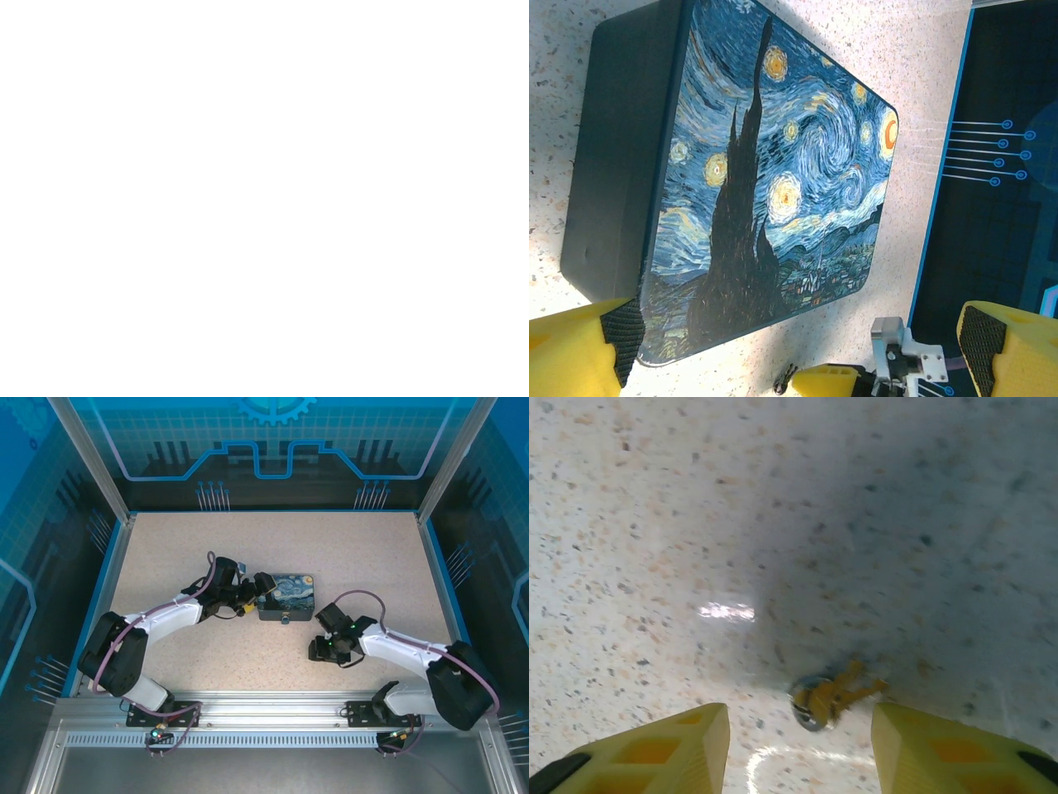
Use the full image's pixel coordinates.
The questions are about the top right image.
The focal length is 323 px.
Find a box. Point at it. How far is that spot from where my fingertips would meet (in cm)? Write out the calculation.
Where the fingertips would meet: pixel (798, 316), depth ~ 9.3 cm
Box: pixel (769, 182), depth ~ 13.2 cm
Ahead = object depth - fingertip depth = 13.2 - 9.3 = 3.9 cm
Right of the fingertips ~ -1.1 cm
Down from the fingertips ~ -4.1 cm
Straight-line distance = sqrt(ahead**2 + right**2 + down**2) = sqrt(3.9**2 + (-1.1)**2 + (-4.1)**2) = 5.8 cm
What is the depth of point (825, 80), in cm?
14.9
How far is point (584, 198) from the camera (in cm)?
12.9
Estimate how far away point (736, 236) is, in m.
0.123
